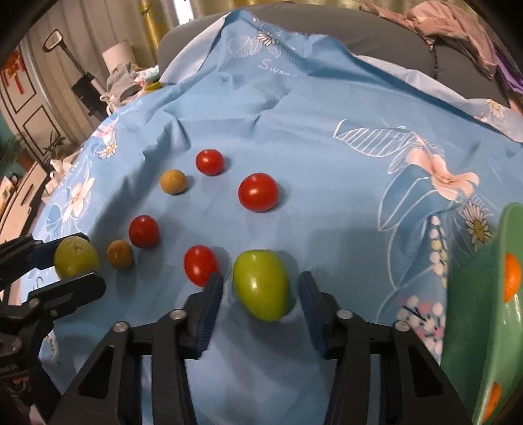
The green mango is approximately 30 millimetres in width.
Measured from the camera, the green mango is 103 millimetres away.
